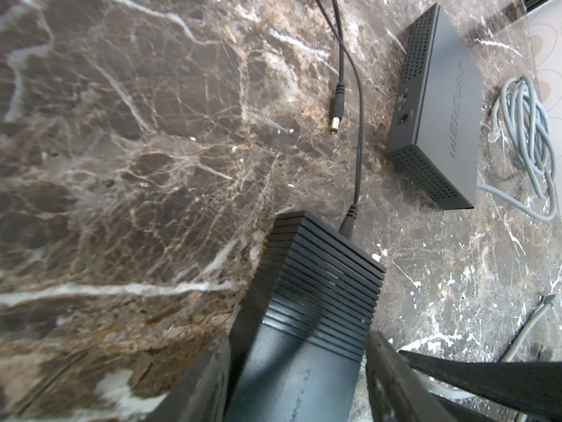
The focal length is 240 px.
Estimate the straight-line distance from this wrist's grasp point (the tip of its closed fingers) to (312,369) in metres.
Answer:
0.020

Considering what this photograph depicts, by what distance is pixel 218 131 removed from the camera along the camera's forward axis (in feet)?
0.408

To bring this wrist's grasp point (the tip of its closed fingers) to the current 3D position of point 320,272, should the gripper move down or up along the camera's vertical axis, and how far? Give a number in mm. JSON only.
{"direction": "up", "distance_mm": 24}

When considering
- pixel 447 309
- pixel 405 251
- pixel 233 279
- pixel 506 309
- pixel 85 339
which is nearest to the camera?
pixel 85 339

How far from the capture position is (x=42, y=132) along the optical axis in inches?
3.65

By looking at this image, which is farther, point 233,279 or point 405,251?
point 405,251

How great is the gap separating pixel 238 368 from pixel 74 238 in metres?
0.076

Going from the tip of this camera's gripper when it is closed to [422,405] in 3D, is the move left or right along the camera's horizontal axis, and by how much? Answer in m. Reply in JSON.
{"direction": "right", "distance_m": 0.030}

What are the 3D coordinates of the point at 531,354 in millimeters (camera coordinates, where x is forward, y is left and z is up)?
(302, -346, -185)

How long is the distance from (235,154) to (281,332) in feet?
0.274

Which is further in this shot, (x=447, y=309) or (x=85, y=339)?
(x=447, y=309)

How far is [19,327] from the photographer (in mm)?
85

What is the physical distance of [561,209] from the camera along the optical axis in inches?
19.89

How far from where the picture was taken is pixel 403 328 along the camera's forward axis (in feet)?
0.584

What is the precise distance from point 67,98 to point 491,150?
430mm

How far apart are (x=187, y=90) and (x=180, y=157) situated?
0.104ft

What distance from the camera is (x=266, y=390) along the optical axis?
0.093m

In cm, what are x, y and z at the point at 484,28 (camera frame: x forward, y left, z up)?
(34.7, -32.0, 26.7)

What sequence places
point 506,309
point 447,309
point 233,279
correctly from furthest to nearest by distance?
point 506,309, point 447,309, point 233,279

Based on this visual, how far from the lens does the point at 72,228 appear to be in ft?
0.308

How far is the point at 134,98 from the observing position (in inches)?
4.25

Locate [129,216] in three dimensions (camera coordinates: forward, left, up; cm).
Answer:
(10.3, 6.2, -0.2)

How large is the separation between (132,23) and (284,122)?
0.269 ft

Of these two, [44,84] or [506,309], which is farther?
[506,309]

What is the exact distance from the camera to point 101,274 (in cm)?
9.6

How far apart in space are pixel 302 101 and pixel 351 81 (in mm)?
55

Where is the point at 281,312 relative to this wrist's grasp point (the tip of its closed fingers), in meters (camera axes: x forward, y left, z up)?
(0.005, 0.006, 0.011)
